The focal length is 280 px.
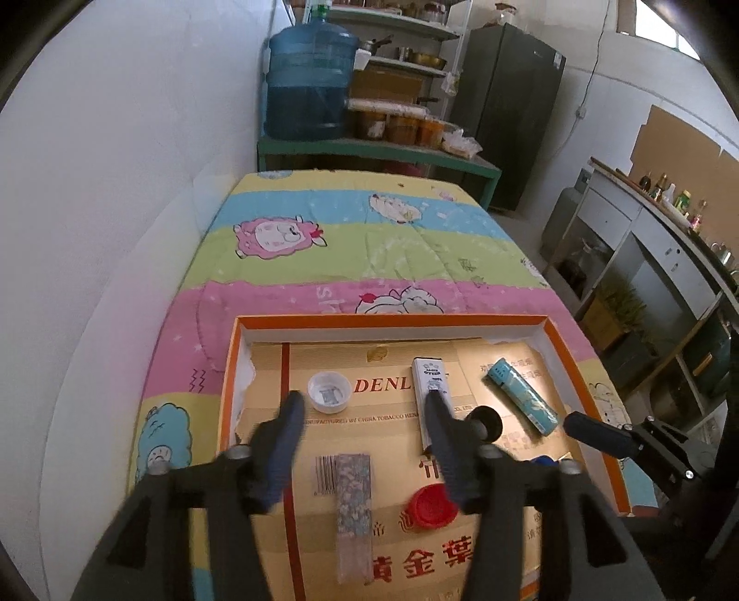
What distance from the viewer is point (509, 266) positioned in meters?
0.380

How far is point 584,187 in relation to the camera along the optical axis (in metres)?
1.135

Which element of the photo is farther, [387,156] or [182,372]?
[387,156]

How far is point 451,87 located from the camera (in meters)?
1.302

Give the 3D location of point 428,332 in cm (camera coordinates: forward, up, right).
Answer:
(24.4, -0.8, 5.4)

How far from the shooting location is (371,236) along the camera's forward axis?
363 millimetres

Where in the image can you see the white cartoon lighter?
(432, 384)

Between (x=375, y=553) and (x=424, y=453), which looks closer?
(x=375, y=553)

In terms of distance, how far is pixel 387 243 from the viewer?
0.357m

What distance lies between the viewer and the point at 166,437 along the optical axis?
15.6cm

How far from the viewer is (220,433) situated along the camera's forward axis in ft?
0.461

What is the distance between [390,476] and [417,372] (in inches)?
3.23

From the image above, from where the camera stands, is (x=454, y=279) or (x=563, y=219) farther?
(x=563, y=219)

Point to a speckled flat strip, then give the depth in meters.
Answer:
(354, 504), 0.134 meters

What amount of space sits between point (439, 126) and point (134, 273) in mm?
971

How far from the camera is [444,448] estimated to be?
0.088 m

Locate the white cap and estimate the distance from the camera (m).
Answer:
(329, 392), 0.193 m

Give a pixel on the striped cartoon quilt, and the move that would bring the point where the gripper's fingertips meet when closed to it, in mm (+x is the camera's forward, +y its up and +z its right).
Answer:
(370,241), offset (225, 140, 5)

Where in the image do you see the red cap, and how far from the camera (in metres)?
[432,509], 0.146 metres

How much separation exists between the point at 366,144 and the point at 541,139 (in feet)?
5.545

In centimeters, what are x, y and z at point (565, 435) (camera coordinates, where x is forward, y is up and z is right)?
(19.8, -10.3, 18.2)

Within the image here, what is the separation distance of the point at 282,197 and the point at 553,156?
2173mm
